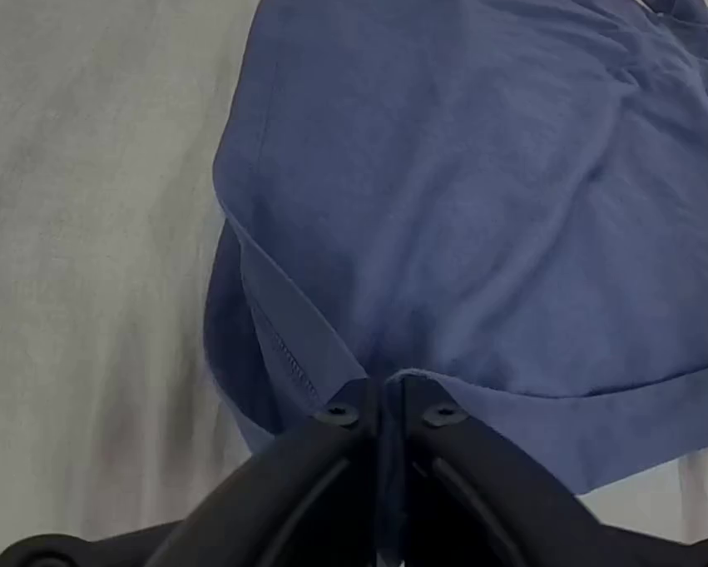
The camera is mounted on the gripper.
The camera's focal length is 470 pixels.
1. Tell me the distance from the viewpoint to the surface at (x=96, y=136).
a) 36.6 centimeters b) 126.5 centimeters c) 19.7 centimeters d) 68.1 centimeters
c)
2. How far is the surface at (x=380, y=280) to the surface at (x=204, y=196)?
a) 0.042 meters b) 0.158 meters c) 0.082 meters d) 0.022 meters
c)
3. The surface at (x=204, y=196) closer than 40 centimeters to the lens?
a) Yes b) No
a)
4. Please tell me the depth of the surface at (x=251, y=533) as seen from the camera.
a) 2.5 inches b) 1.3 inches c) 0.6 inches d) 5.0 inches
a)
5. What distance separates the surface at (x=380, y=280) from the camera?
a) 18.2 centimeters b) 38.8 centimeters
a)
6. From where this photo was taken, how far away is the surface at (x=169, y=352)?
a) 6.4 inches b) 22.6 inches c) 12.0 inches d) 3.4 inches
a)
